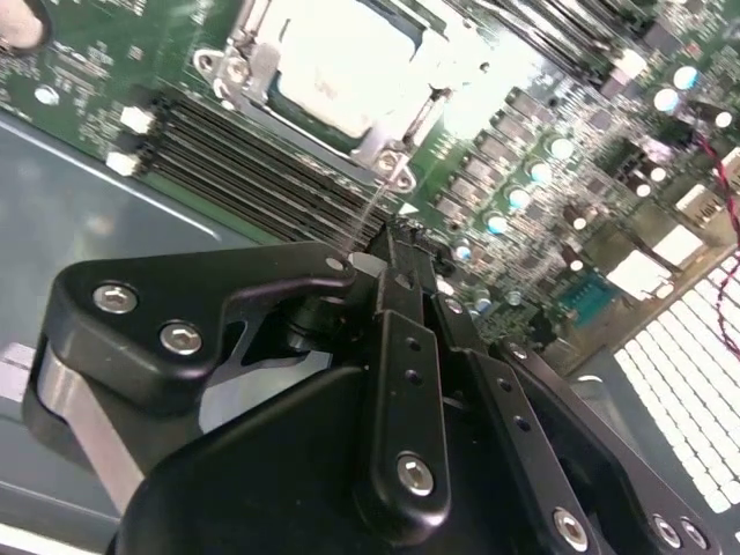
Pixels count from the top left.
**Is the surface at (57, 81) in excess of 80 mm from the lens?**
yes

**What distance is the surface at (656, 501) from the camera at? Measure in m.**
0.08 m or so.

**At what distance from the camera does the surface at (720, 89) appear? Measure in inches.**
It's 7 in away.

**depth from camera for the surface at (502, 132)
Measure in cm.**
Somewhere near 18 cm.

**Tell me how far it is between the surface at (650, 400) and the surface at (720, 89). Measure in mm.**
~127 mm

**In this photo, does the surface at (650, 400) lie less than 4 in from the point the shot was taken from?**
no

